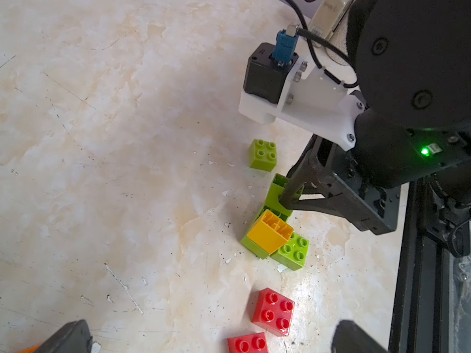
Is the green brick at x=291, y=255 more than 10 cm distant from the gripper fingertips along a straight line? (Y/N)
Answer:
Y
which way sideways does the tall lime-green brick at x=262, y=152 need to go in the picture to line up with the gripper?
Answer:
Left
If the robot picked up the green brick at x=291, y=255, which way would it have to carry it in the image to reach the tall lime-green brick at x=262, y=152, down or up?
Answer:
Up
